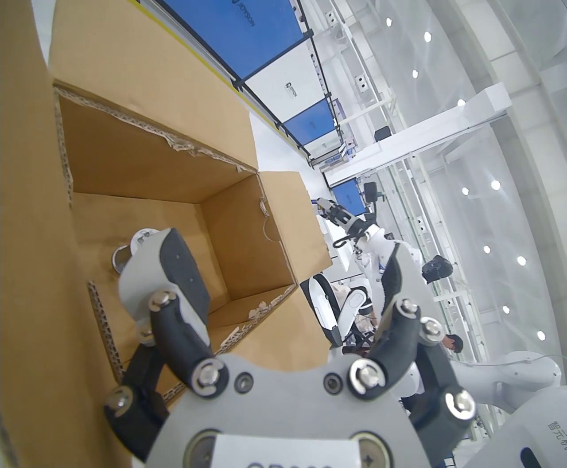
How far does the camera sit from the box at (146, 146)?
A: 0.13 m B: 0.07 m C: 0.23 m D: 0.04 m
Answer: C
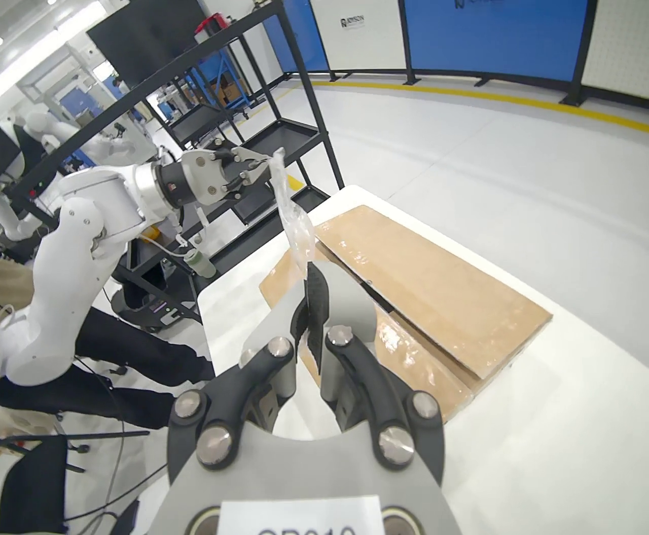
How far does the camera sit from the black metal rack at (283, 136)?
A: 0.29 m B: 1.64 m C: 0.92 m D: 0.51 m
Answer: C
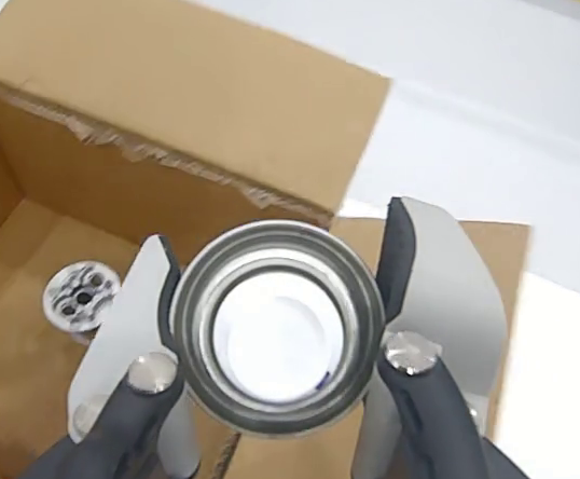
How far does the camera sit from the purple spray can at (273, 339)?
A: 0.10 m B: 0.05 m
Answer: A
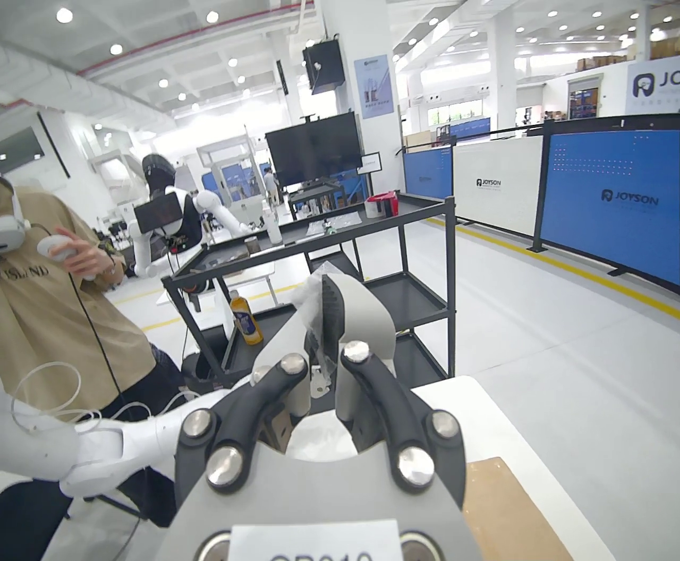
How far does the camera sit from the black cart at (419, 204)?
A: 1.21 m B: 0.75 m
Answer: B
